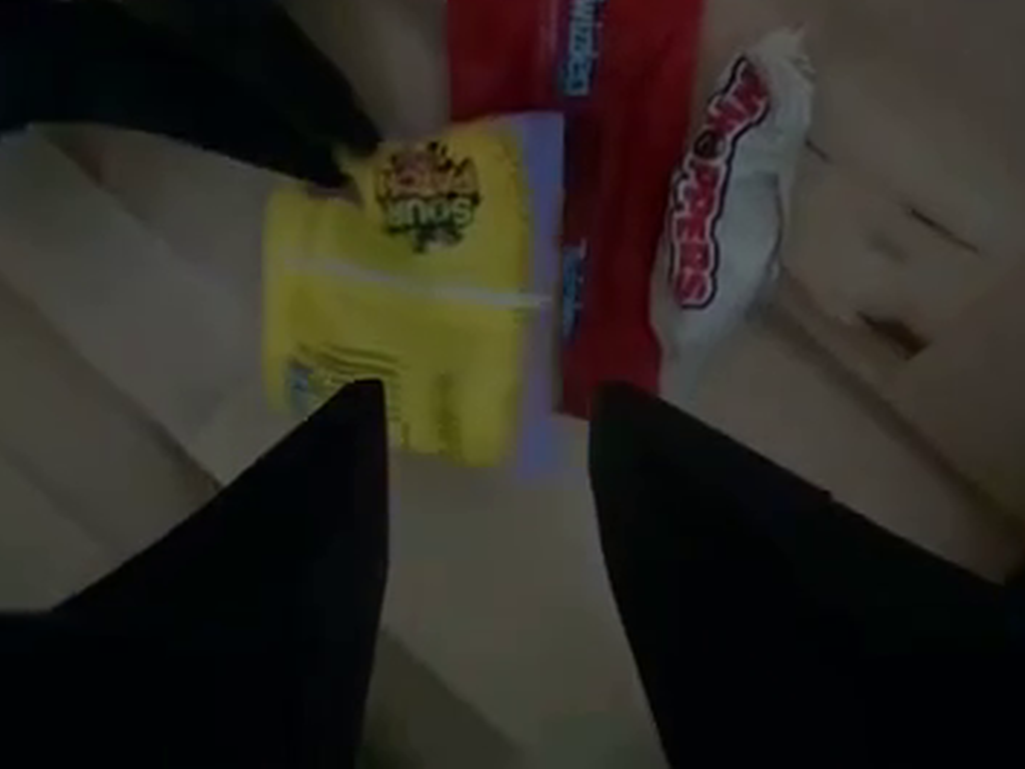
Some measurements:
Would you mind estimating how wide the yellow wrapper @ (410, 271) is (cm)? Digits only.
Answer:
6.9
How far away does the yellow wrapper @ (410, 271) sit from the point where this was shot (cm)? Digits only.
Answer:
22.2
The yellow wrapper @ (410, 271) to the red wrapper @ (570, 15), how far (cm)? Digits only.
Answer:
6.8
